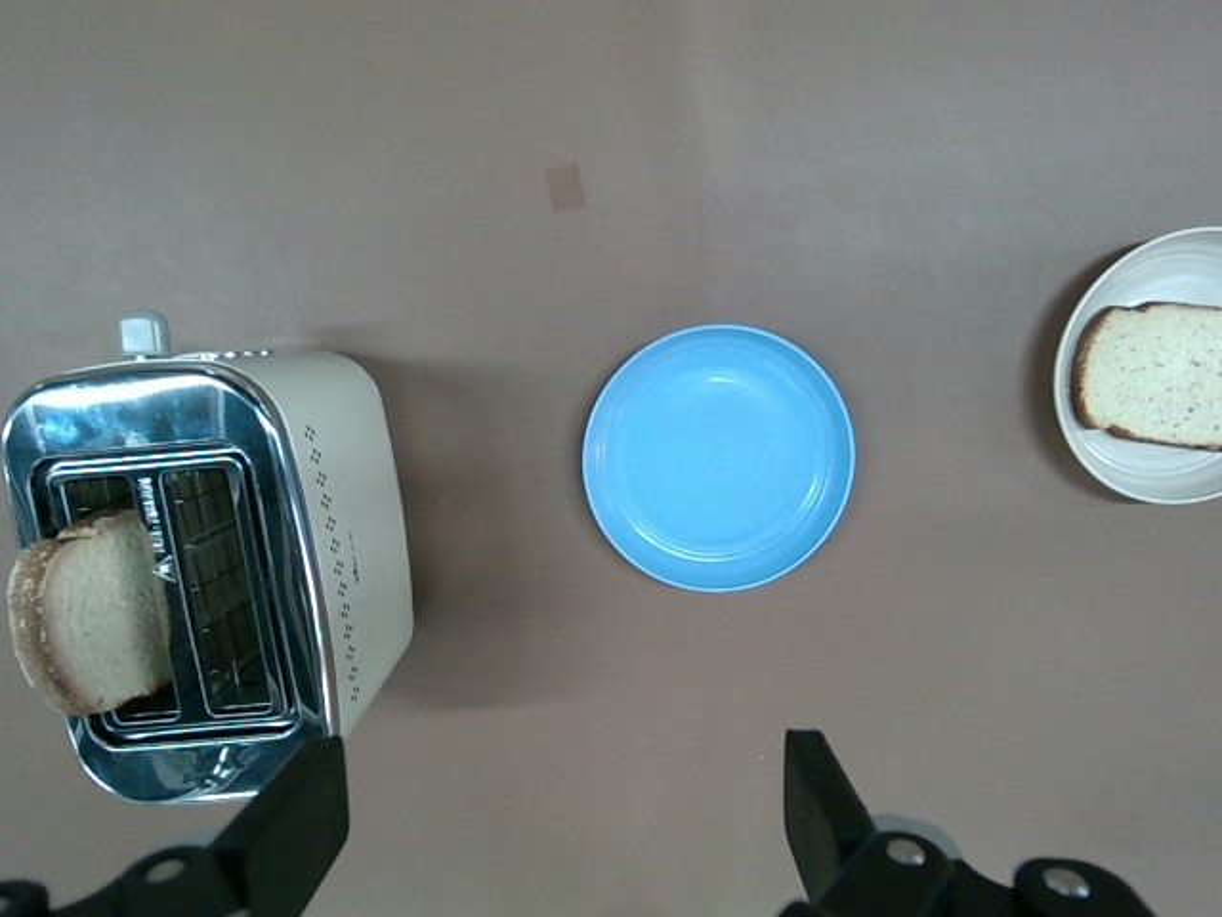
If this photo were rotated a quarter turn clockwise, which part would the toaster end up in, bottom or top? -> top
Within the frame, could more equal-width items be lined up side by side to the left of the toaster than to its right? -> no
